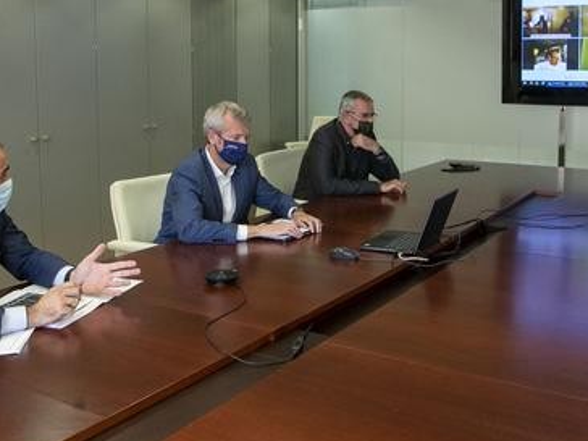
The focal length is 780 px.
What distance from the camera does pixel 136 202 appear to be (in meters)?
3.42

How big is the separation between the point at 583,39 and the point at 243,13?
125 inches

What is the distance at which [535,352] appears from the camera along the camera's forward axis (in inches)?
70.6

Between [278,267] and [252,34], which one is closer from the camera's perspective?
[278,267]

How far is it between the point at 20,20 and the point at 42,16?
177mm

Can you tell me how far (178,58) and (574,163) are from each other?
332cm

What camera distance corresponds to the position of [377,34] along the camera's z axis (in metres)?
7.13

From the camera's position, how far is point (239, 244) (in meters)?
2.85

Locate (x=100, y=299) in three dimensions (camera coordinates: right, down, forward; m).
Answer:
(-0.52, 0.21, 2.19)

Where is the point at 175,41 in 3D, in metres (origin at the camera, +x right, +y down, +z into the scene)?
(-0.96, -1.45, 6.32)

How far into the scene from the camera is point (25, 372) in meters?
1.71

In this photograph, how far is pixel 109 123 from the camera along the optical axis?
231 inches

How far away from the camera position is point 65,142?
18.3 ft

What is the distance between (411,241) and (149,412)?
4.74ft

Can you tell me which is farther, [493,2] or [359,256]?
[493,2]

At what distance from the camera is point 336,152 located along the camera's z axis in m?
4.14

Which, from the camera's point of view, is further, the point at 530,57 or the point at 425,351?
the point at 530,57

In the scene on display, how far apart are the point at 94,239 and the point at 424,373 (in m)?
4.57

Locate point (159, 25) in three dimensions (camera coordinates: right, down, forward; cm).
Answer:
(-106, -154, 615)

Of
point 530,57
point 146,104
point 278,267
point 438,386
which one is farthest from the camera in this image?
point 146,104

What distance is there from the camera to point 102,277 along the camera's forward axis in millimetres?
2209

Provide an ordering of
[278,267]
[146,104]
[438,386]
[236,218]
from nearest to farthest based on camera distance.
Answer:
[438,386] < [278,267] < [236,218] < [146,104]

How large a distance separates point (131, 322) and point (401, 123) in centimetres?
540
